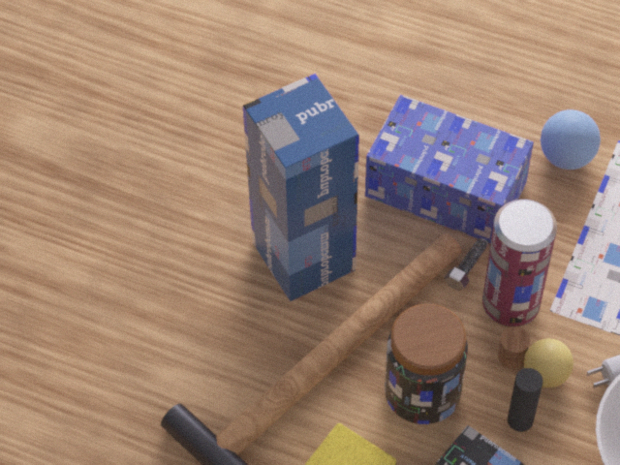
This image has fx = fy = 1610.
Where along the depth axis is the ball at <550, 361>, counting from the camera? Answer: 1.39 m
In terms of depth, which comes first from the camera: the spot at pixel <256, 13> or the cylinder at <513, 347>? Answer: the cylinder at <513, 347>
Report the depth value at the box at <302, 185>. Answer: 1.33 m
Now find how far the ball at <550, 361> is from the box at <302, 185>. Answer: 0.27 m
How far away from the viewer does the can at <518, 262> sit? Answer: 1.36 m
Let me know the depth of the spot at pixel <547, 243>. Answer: 1.35 m
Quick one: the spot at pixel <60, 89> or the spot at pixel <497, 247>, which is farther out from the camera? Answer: the spot at pixel <60, 89>
